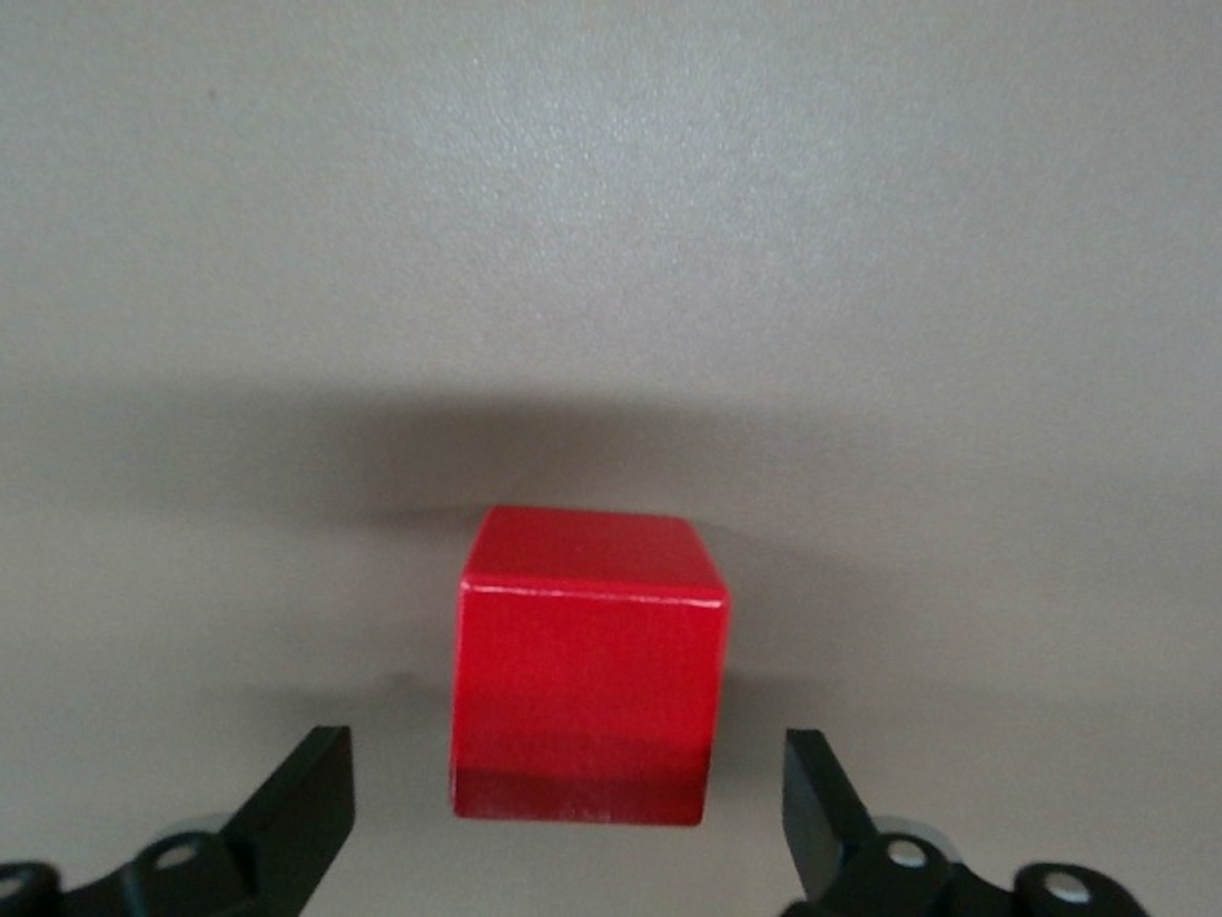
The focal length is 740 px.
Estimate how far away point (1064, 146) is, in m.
0.16
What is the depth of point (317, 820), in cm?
13.4
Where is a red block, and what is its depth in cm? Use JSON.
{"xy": [592, 612], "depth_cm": 12.1}
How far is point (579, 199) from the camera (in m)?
0.15
